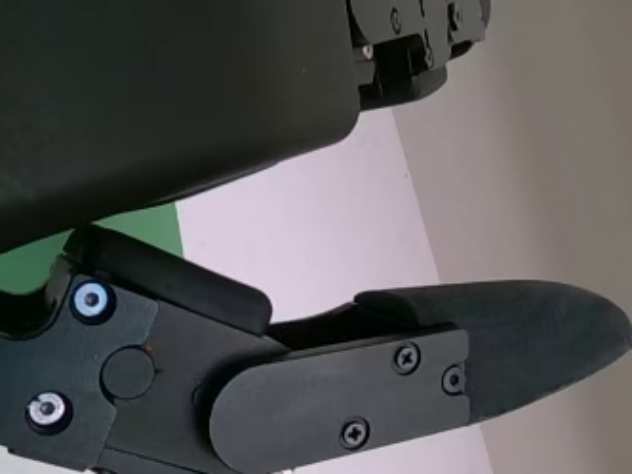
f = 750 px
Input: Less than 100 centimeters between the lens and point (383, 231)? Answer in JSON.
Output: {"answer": true}
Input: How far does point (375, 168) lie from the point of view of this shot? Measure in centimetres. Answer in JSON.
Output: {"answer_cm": 55.6}
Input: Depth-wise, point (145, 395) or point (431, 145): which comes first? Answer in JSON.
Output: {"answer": "point (145, 395)"}
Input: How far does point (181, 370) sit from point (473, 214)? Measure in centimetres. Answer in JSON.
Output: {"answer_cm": 56.3}
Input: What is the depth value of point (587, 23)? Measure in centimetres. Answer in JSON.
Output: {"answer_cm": 57.6}
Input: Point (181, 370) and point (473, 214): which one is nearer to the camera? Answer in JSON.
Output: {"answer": "point (181, 370)"}
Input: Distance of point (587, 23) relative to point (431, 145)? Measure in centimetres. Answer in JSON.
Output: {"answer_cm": 14.5}
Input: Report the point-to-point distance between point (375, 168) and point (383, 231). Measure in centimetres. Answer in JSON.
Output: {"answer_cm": 5.0}
